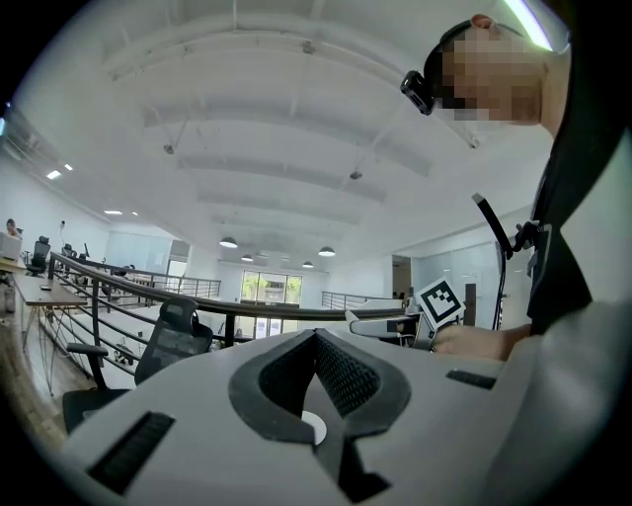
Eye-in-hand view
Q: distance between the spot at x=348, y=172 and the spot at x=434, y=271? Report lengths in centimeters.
427.7
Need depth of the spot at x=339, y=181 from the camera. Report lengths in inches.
143.9
